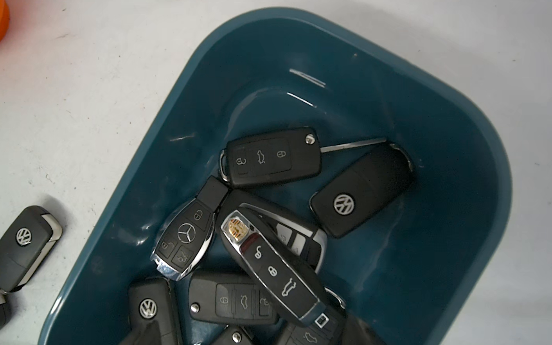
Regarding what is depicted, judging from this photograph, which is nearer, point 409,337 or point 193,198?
point 409,337

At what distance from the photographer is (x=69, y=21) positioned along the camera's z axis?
21.1 centimetres

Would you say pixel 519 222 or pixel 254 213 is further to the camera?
pixel 519 222

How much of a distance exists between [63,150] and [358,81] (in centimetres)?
22.9

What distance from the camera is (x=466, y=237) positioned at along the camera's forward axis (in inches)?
5.31

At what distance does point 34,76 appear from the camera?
0.208 m

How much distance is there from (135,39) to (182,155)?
4.47 inches

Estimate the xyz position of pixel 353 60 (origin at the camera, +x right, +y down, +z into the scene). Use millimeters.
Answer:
(39, -54, 143)

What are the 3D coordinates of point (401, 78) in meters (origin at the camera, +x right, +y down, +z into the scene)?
(0.059, -0.042, 0.135)

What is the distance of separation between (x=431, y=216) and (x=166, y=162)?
0.529 feet

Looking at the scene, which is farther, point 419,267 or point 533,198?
point 533,198

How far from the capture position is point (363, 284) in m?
0.185

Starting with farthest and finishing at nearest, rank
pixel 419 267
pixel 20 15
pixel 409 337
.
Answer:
pixel 20 15 > pixel 419 267 > pixel 409 337

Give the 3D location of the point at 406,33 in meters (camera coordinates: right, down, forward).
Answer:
(0.091, -0.091, 0.203)

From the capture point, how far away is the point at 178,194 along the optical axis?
0.607 ft

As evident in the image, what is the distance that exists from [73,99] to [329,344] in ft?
0.855

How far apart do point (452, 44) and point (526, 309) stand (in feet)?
0.564

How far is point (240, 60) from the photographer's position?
0.531ft

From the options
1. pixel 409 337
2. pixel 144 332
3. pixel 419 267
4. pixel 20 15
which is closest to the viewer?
pixel 144 332

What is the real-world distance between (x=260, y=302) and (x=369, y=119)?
134 mm

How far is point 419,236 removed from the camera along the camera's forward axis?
16.8cm

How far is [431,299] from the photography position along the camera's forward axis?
5.24 inches

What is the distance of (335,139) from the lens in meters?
0.195
